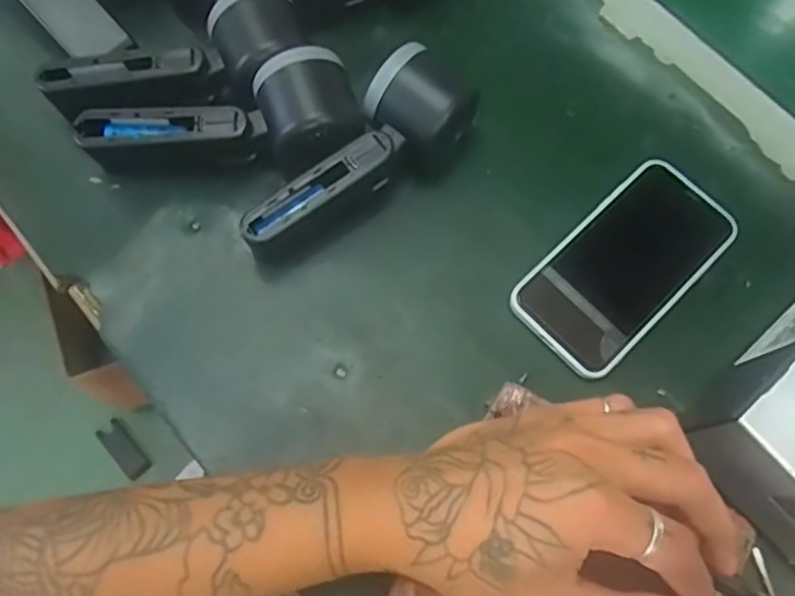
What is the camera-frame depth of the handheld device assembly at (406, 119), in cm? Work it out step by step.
Opposite edges: (445, 64), (266, 261)
Real size across the line of sight ≈ 16.1 cm
Apparent size = sqrt((445 - 266)^2 + (261 - 64)^2) = 266 px
Focal length ≈ 660 px
Distance = focal length * real size / apparent size = 660 * 16.1 / 266 = 39.9 cm
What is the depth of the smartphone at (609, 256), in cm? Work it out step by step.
Opposite edges: (698, 187), (547, 346)
Real size across the line of sight ≈ 13.6 cm
Apparent size = sqrt((698 - 547)^2 + (346 - 187)^2) = 219 px
Distance = focal length * real size / apparent size = 660 * 13.6 / 219 = 41.0 cm
